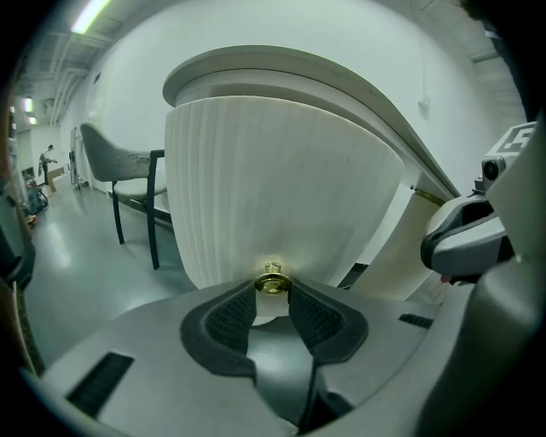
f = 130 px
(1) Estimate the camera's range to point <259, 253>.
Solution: 0.11 metres
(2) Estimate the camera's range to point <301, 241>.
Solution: 0.11 metres
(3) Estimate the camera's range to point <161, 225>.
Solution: 0.98 metres
